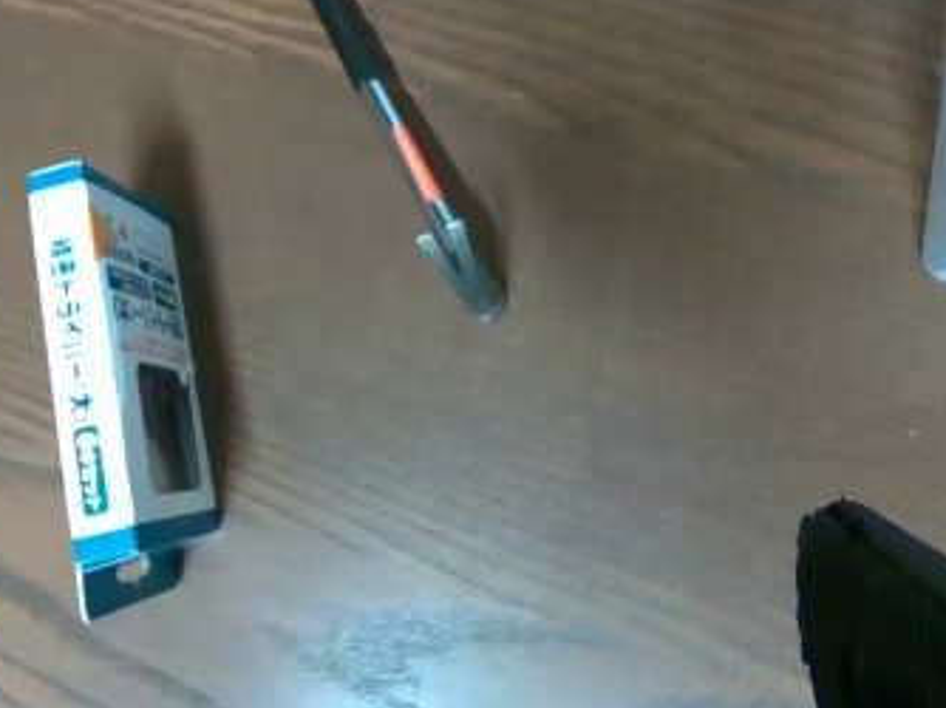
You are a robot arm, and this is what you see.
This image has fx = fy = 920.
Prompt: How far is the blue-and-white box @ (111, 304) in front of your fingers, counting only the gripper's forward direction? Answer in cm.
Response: 19.4 centimeters

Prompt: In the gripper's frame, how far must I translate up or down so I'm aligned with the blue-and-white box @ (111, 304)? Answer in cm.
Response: 8.7 centimeters down

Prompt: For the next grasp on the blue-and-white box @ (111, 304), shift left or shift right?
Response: Left

